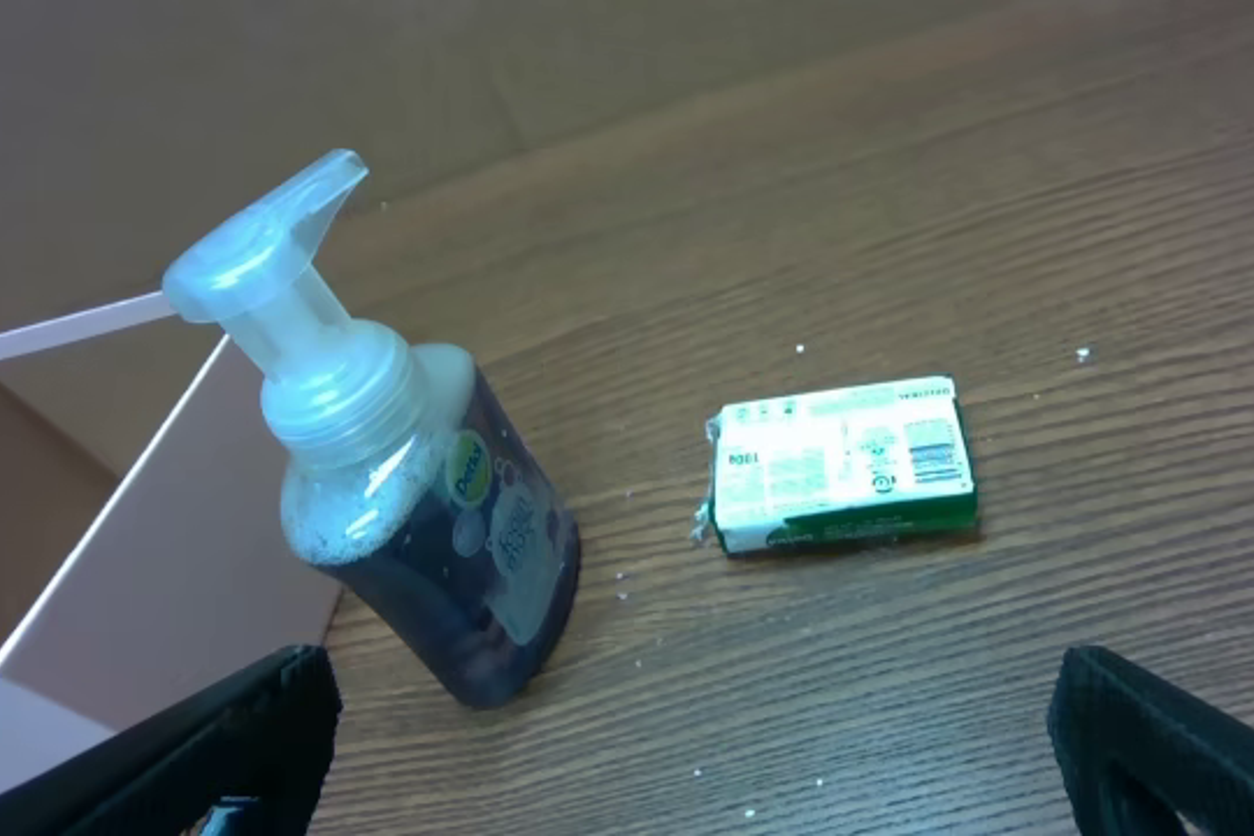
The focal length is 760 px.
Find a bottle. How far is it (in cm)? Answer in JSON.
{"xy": [428, 519], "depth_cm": 20.9}
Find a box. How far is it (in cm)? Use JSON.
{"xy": [94, 630], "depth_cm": 20.5}
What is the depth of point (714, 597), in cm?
26.5
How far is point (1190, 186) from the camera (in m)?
0.345
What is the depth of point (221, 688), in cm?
7.8
